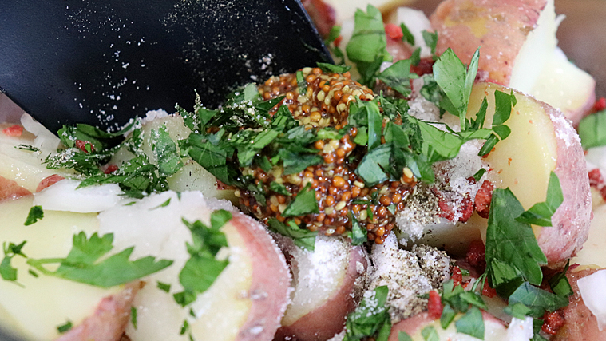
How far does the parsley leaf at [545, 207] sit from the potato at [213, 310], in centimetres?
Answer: About 7.9cm apart.
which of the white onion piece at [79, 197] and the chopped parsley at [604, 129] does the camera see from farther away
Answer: the chopped parsley
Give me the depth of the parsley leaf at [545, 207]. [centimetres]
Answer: It's about 20.8cm away.
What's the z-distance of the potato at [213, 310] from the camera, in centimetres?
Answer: It's roughly 18.7cm from the lens.
